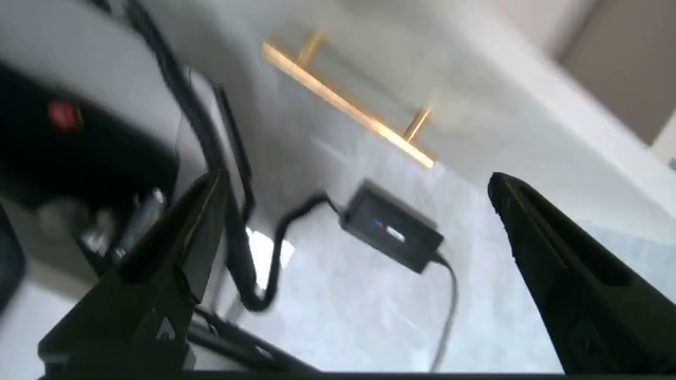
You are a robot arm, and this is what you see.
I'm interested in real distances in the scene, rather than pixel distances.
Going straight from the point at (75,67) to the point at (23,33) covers 0.063 m.
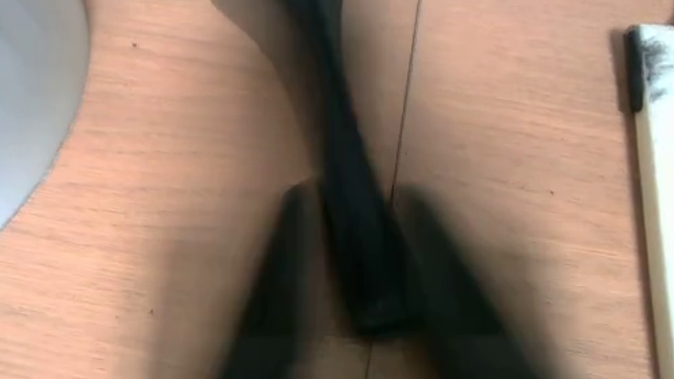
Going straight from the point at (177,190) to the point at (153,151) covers 0.017 m.
